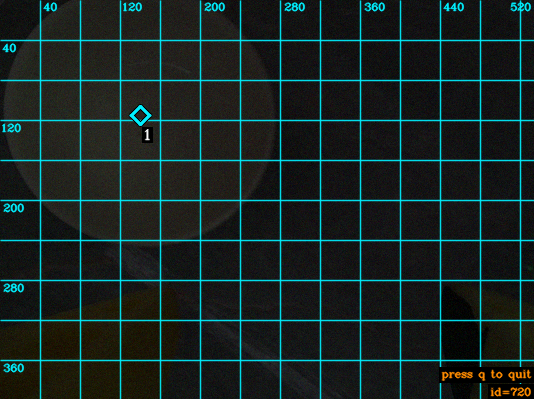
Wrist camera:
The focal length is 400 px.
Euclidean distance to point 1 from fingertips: 166 mm
